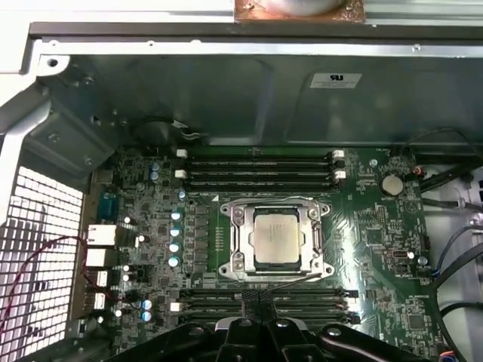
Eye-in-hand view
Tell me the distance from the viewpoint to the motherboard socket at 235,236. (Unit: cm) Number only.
27.2
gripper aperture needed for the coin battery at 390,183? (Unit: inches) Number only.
0.8
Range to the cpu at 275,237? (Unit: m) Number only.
0.268
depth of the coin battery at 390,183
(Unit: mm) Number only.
285
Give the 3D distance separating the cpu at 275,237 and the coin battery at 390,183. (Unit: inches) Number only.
4.9
